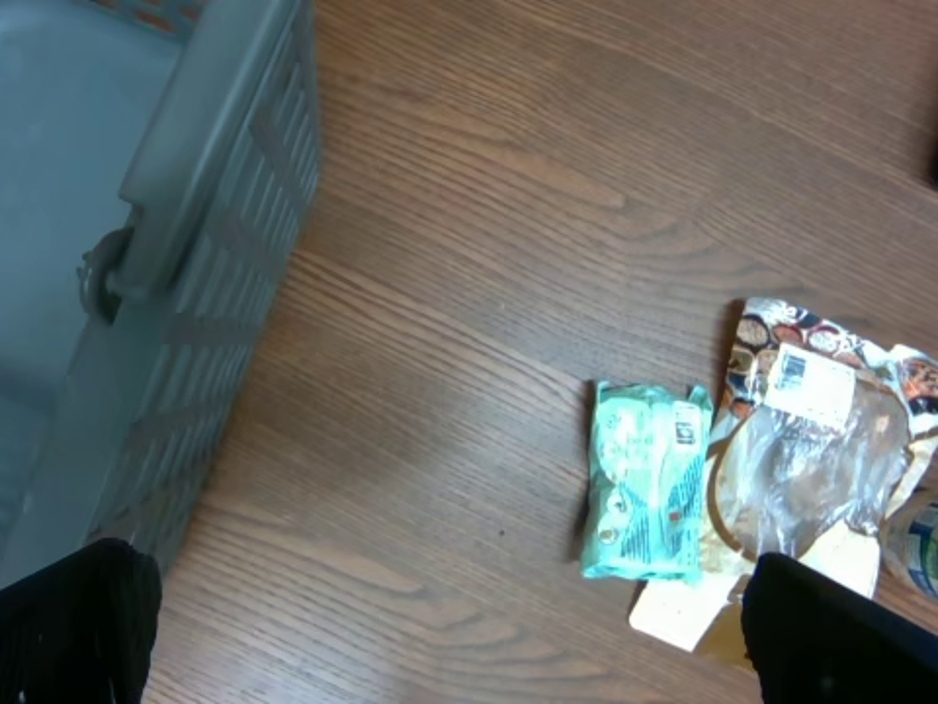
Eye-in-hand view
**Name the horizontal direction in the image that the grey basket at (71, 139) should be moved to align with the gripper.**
right

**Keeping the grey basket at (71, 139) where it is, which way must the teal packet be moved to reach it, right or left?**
left

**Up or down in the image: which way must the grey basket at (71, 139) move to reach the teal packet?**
down

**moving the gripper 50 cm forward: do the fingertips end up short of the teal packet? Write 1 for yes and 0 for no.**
0

